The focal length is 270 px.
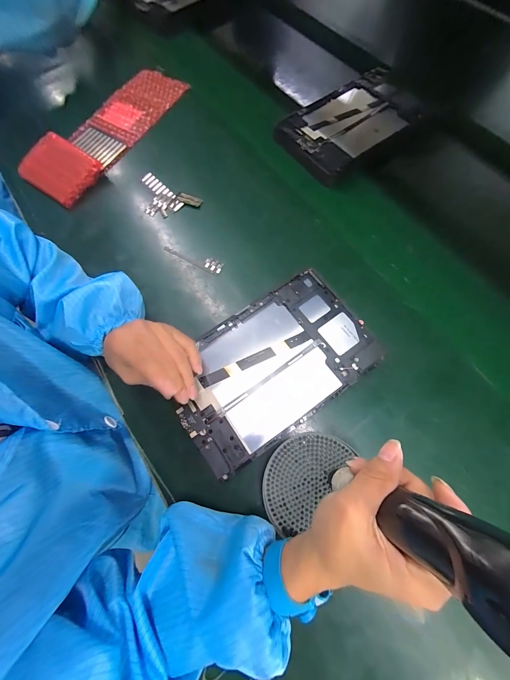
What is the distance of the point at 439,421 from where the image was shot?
30.2 centimetres

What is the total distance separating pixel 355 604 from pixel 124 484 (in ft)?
0.97

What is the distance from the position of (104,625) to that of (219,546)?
0.10 m

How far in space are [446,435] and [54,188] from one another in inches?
26.26

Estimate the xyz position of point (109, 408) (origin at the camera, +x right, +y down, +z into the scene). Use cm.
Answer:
(-20.0, 9.3, 36.4)

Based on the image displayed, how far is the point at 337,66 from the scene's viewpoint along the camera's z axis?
550mm

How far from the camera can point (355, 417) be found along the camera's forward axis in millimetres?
313

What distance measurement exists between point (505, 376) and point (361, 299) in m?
0.19

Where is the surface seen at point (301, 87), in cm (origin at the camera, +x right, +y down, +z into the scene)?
(10.3, -55.4, 58.1)

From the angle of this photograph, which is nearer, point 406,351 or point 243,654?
point 243,654

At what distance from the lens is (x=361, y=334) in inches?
12.70

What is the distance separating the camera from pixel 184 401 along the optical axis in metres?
0.27

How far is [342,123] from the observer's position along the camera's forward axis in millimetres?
447

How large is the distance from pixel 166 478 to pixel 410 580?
0.820 feet

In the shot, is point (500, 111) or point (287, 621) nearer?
point (287, 621)

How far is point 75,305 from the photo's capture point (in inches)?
11.55

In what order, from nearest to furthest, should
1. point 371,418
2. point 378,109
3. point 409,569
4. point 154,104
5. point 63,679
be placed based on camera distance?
point 409,569 < point 63,679 < point 371,418 < point 378,109 < point 154,104

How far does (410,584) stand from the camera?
0.15 metres

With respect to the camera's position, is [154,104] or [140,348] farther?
[154,104]

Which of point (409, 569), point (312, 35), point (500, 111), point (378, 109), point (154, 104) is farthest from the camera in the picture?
point (500, 111)

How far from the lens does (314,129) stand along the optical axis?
1.453ft

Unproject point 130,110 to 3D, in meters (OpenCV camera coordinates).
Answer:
(-0.236, -0.434, 0.501)

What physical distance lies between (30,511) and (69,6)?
80.0 centimetres
